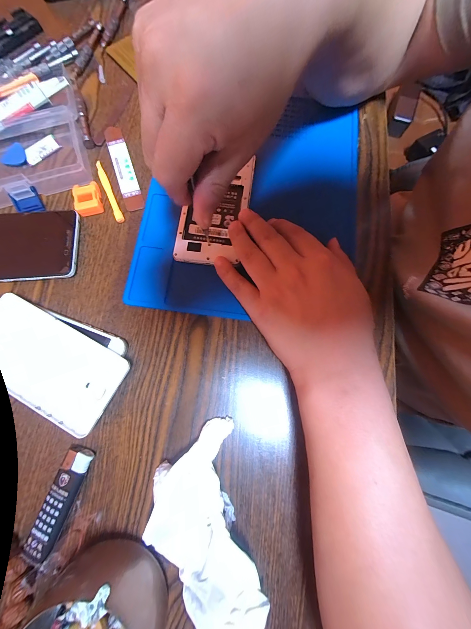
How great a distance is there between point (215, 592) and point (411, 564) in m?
0.13

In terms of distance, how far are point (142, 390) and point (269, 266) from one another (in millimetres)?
161

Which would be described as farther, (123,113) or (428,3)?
(123,113)

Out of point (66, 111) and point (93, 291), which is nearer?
point (93, 291)

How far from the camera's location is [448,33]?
0.20 metres

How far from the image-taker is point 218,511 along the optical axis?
6.84 inches

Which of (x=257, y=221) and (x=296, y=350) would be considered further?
(x=257, y=221)

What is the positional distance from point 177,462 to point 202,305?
0.14m

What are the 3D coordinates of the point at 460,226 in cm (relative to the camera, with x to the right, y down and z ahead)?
(23.1, -9.1, 22.9)

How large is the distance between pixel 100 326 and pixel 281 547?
0.25 meters

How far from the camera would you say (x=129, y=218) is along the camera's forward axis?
246 mm

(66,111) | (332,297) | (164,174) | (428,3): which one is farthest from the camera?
(66,111)

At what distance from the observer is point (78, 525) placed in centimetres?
18.4

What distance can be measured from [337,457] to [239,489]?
0.312 feet

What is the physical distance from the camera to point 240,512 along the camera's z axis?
18.7cm

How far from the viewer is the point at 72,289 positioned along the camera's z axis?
0.23 m

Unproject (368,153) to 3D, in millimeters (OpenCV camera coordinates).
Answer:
(157, -189, 263)

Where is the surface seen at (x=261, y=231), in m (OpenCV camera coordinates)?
(0.023, -0.076, 0.203)

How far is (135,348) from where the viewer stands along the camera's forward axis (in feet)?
0.71

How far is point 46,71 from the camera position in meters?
0.29

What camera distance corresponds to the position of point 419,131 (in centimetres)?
66.9

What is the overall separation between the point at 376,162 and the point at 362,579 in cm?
36.5

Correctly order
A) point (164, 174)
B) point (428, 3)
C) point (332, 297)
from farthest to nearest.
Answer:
point (428, 3)
point (332, 297)
point (164, 174)
